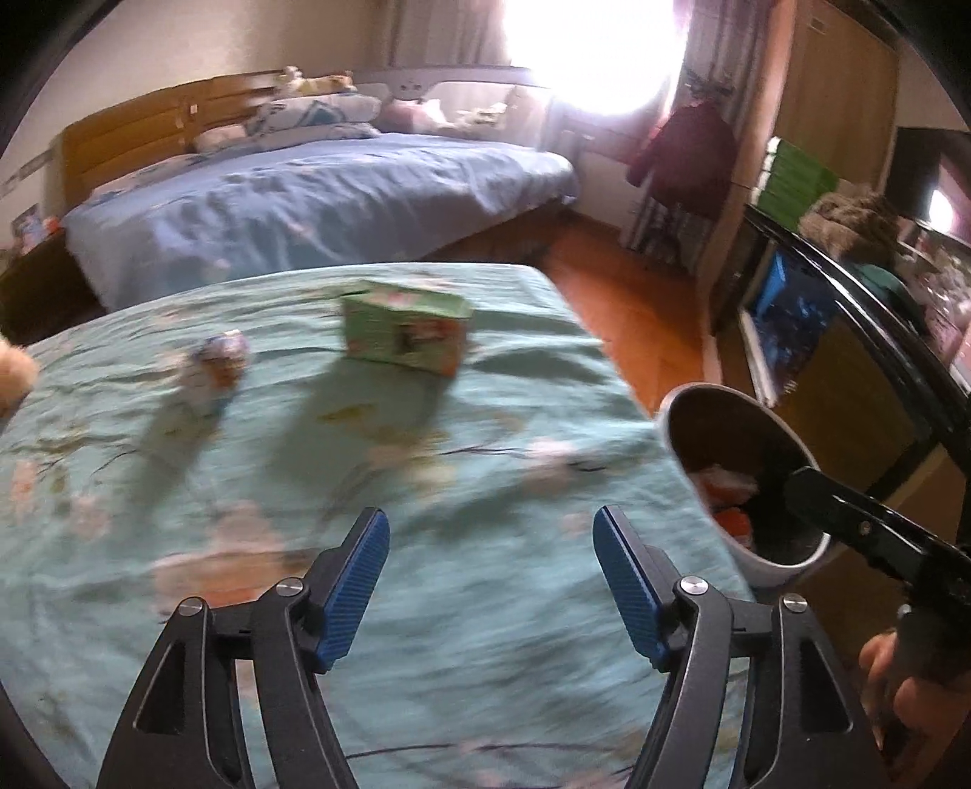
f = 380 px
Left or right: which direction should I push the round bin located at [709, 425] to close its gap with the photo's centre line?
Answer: left
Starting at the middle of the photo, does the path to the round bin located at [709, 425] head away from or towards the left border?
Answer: away from
